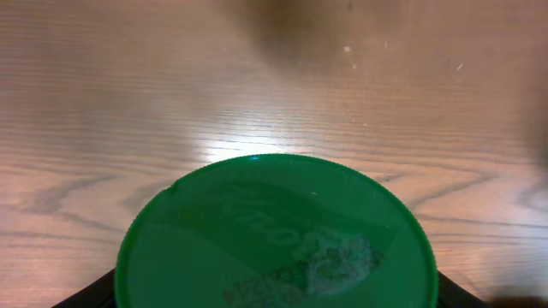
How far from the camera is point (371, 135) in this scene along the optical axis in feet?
0.927

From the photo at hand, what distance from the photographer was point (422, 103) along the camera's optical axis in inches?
10.74

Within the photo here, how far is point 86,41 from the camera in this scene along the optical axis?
0.240 meters

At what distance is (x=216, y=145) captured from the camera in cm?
27.9

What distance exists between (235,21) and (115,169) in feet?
0.618

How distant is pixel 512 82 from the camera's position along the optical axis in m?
0.270

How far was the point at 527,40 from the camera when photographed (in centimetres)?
25.7

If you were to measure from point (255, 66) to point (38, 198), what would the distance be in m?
0.266

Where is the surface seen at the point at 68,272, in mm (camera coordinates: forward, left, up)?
(326, 245, -140)

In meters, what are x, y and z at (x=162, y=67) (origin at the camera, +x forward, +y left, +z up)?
(0.250, 0.103, 0.079)

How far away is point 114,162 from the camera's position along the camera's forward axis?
28.0 cm

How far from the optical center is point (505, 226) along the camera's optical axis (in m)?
0.332

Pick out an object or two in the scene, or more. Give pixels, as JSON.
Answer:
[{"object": "green-lidded container", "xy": [278, 235]}]

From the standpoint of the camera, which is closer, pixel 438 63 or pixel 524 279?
pixel 438 63

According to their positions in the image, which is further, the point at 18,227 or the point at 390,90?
the point at 18,227

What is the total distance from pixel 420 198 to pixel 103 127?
1.123 ft

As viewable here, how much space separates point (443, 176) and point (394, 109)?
100 millimetres

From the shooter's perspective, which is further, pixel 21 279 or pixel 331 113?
pixel 21 279
